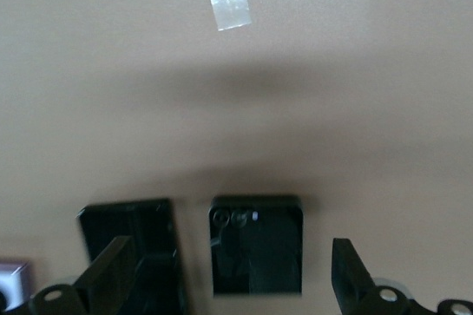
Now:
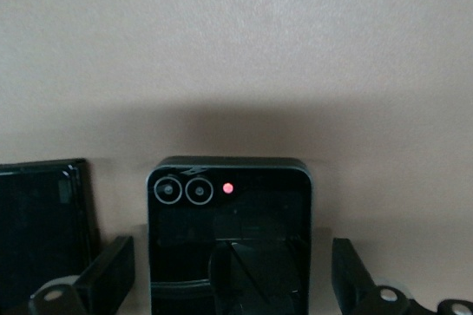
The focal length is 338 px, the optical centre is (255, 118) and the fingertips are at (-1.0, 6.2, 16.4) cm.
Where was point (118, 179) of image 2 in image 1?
[189, 211]
